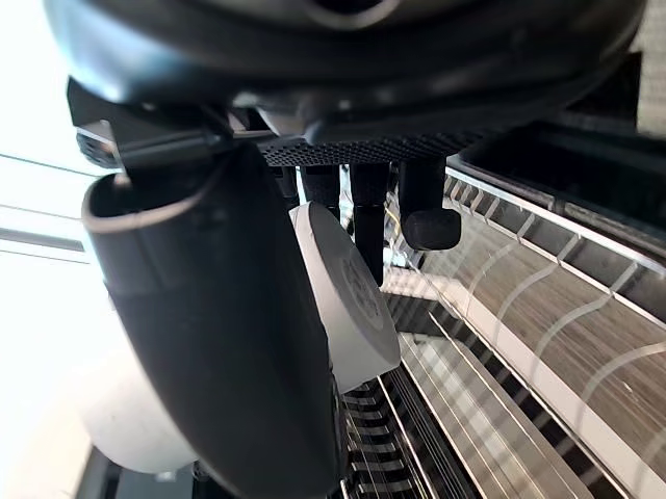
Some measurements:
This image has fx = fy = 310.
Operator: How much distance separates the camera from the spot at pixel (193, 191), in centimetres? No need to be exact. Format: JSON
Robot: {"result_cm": 4}
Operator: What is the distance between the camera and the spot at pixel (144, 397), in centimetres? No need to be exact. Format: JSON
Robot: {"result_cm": 10}
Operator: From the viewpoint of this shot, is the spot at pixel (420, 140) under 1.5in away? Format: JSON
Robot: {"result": false}
